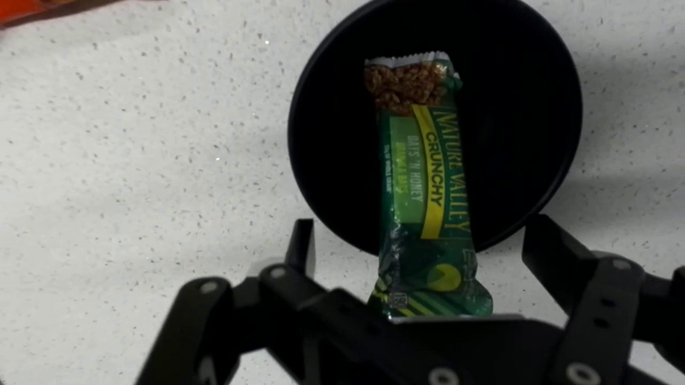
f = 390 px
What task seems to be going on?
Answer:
Moving a snack bar into or out of a bowl.
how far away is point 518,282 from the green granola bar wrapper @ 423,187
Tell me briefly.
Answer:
Between the green granola bar wrapper @ 423,187 and point 518,282, the distance is 15 cm.
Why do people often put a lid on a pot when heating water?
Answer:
A lid keeps the heat in, so the water boils faster.
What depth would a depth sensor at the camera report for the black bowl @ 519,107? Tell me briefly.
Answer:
Looking through the camera, the black bowl @ 519,107 is about 18 cm away.
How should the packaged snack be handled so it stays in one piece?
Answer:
Grip it gently around the middle so that the crunchy contents don't break.
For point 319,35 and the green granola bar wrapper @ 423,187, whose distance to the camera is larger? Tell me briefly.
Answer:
Depth comparison of point 319,35 and the green granola bar wrapper @ 423,187: the farther is point 319,35.
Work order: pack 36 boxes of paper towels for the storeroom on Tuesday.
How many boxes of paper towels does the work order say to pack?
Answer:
The work order says to pack 36 boxes.
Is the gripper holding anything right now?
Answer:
No, its fingers look open and do not appear to be gripping anything.
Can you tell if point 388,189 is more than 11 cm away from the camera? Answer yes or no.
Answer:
yes
